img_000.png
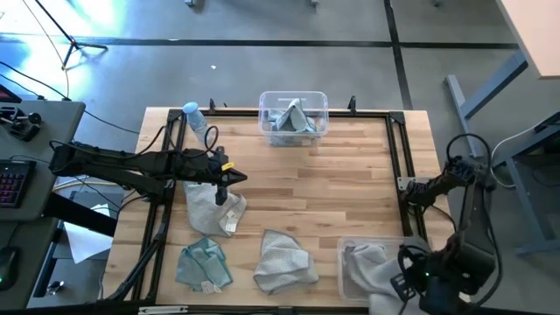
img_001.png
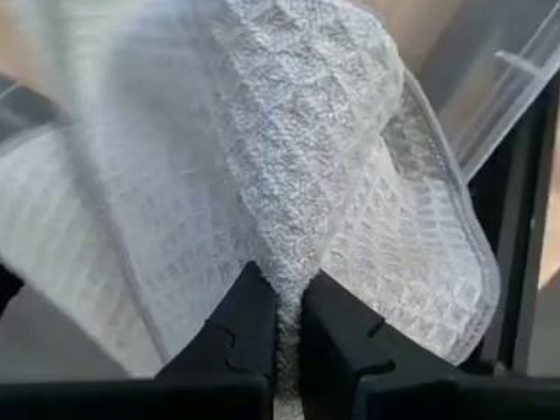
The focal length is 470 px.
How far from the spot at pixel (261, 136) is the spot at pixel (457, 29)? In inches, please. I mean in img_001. Around 9.8 inches
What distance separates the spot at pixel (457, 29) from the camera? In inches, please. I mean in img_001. Around 11.9 inches
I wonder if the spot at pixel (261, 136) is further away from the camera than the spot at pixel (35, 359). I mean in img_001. No
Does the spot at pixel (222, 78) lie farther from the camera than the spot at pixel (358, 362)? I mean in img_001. Yes
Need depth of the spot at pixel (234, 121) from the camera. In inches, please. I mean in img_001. Around 4.2 inches
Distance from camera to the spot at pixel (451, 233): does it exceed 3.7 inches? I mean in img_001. Yes
